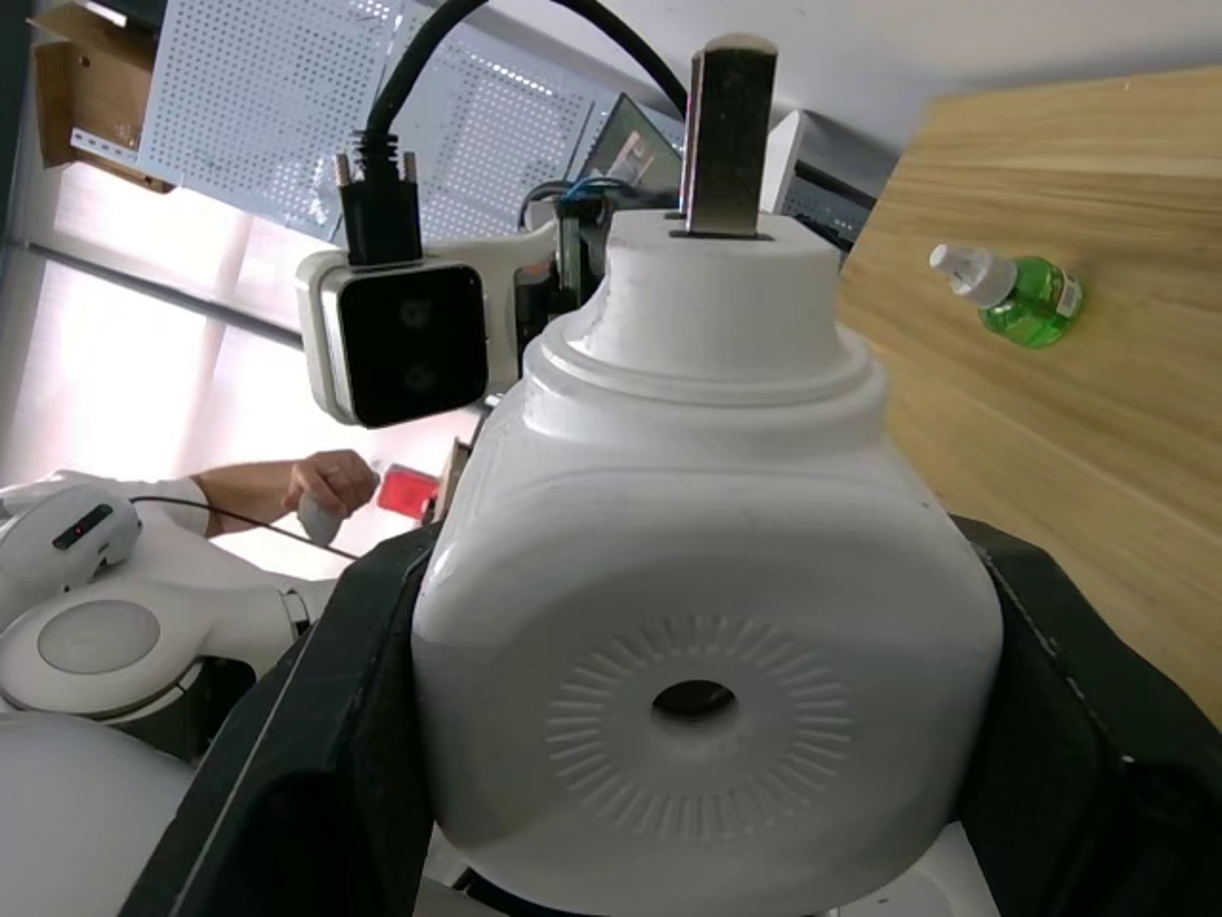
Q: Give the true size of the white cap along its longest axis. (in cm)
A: 4.7 cm
